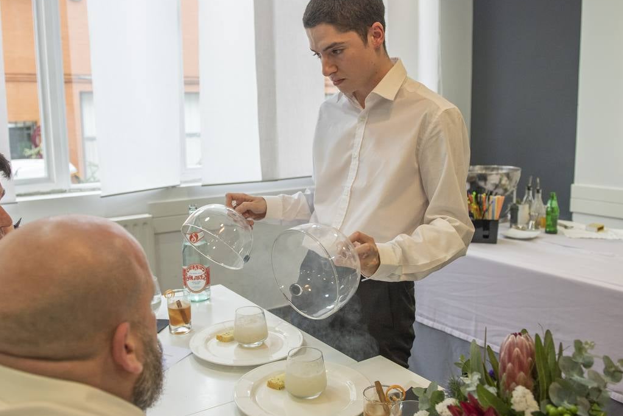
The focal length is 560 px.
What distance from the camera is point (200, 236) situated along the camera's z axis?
4.56 ft

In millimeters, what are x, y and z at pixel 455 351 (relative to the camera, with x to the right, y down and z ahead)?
(667, 666, 2646)

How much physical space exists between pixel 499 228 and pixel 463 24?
198 cm

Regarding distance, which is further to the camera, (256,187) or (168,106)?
(256,187)

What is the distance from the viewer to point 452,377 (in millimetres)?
817

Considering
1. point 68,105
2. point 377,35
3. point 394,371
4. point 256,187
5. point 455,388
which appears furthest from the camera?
point 256,187

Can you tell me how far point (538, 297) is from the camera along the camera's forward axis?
2.28 meters

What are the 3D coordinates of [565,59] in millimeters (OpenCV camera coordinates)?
(1727, -1010, 3887)

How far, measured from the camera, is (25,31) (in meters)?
2.71

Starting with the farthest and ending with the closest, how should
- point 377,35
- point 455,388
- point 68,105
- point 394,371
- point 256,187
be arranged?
point 256,187
point 68,105
point 377,35
point 394,371
point 455,388

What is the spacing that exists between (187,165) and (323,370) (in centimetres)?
229

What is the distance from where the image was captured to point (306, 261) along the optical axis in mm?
1227

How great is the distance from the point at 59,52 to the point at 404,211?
207 centimetres

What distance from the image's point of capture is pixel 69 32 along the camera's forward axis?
274 centimetres

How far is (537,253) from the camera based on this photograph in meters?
2.52

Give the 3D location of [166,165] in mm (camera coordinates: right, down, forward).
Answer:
(-764, -224, 2907)

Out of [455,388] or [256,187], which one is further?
[256,187]

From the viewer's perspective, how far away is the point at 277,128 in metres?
3.28

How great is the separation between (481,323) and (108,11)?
7.42 feet

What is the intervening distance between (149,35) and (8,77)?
0.73 m

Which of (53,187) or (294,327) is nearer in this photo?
(294,327)

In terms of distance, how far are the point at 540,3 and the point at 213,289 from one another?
127 inches

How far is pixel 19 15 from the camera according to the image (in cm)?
269
